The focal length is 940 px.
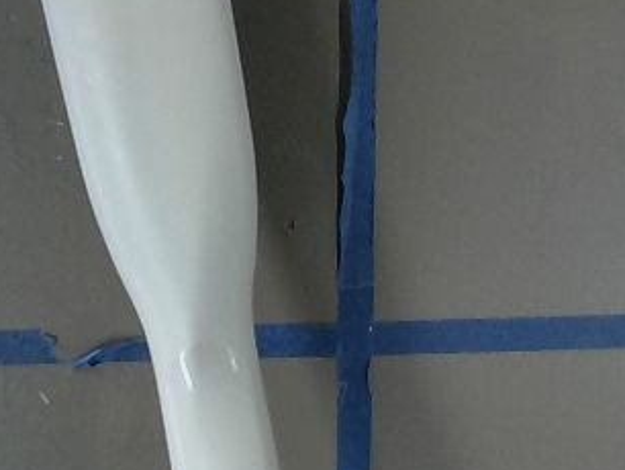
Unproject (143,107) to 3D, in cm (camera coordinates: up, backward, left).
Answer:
(2.7, -19.4, 3.5)

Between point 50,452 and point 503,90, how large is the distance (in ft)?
0.527

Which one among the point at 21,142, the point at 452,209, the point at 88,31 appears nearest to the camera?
the point at 88,31

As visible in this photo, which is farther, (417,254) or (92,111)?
(417,254)

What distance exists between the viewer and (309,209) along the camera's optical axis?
259 mm

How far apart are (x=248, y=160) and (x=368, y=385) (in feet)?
0.313

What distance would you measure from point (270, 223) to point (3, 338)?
0.264ft

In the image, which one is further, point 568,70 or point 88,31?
point 568,70

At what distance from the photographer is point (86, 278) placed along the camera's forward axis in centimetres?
25.4

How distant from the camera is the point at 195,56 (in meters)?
0.195

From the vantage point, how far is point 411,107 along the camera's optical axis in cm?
25.8

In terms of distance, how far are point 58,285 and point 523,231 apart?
129 millimetres

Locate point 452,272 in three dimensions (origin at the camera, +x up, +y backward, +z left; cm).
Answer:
(-1.0, -27.0, -3.8)

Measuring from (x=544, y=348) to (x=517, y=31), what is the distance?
8.9 cm

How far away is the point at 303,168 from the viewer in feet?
0.842

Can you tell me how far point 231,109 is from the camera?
7.87 inches

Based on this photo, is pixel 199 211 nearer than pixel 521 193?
Yes

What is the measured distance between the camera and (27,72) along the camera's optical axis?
0.241m

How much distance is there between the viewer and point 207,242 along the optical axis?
200mm

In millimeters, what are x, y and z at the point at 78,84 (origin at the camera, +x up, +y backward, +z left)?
(32, -194, 49)

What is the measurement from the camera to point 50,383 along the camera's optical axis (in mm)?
259

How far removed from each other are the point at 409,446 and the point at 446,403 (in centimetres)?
1.6

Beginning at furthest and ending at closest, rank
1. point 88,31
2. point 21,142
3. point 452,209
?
point 452,209
point 21,142
point 88,31
